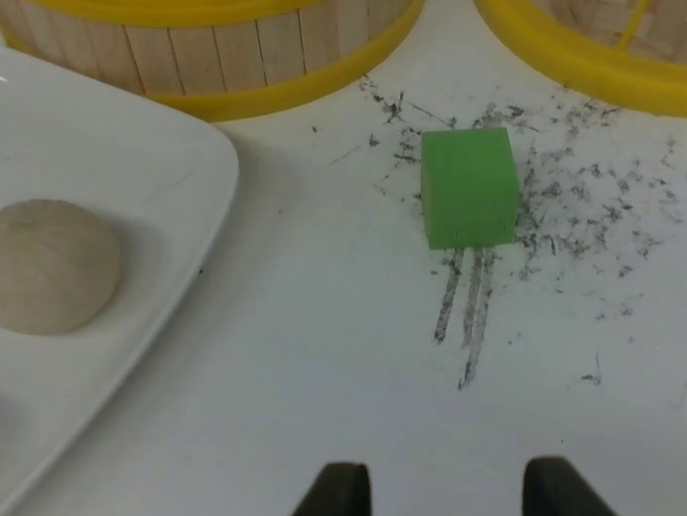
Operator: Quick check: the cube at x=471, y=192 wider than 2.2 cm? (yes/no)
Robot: Yes.
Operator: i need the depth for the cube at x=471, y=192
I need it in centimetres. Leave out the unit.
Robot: 34.1
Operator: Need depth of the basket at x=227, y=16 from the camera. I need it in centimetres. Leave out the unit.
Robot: 36.6
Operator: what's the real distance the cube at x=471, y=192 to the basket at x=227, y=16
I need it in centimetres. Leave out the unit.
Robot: 12.4
